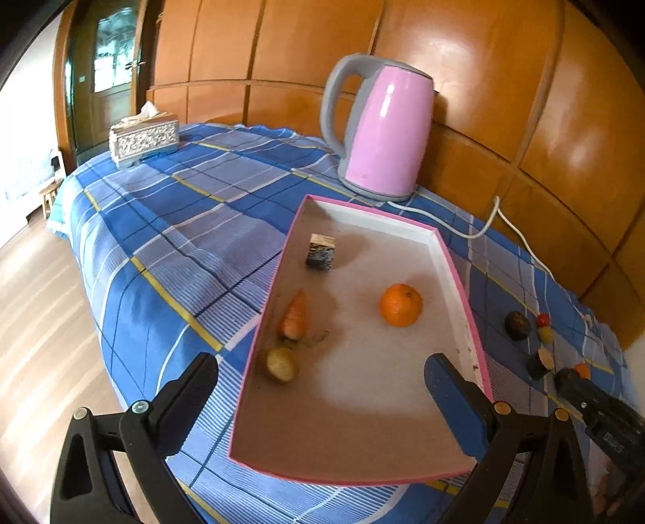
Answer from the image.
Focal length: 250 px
Is pixel (370, 237) or is pixel (369, 326) the farther one from the camera? Answer in a sentence.
Out of pixel (370, 237) and pixel (369, 326), the one further from the camera is pixel (370, 237).
Is it the case that pixel (247, 404) is closer to the camera than pixel (489, 306)? Return a boolean.
True
What is the depth value of pixel (198, 246)? Answer in a sentence.
The distance from the camera to pixel (198, 246) comes out to 9.7in.
Tell me how far into the scene pixel (386, 395) sits, measured from the camera. Answer in a sentence.
From where the picture was taken, pixel (386, 395) is about 6.7in away.
Can you measure pixel (247, 404) to pixel (489, 306)? Answer in a sentence.
The vector from pixel (247, 404) to pixel (489, 306) has a length of 12.0in.
Can you tell how far pixel (335, 211) is from the camera? Answer in a sentence.
Pixel (335, 211) sits 12.4in from the camera.
dist pixel (386, 395) to pixel (370, 237)? Answer in a sentence.
Pixel (386, 395) and pixel (370, 237) sit about 7.9in from each other.
